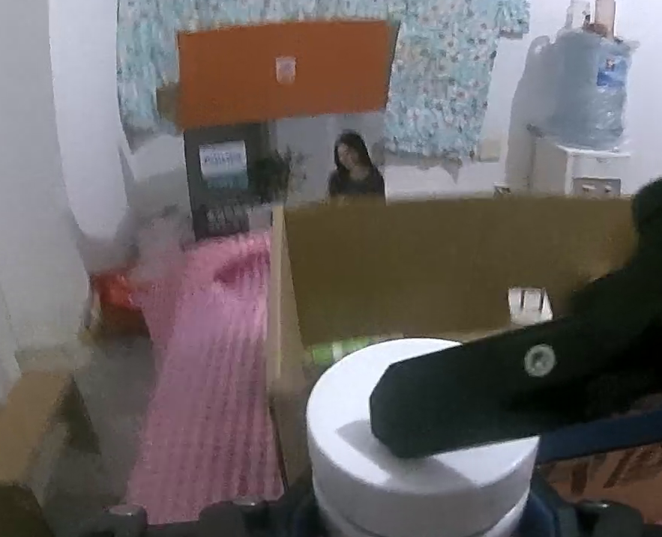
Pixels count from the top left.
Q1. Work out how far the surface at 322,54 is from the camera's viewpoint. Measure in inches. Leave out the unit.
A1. 45.6

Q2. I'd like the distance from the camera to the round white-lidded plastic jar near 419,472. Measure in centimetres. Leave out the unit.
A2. 9.7

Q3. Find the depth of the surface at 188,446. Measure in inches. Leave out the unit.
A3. 13.1

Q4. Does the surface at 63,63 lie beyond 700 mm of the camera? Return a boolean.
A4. True

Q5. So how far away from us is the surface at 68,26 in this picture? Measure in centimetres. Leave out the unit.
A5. 131.6

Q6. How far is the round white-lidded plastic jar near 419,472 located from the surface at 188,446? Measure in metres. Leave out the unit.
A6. 0.269

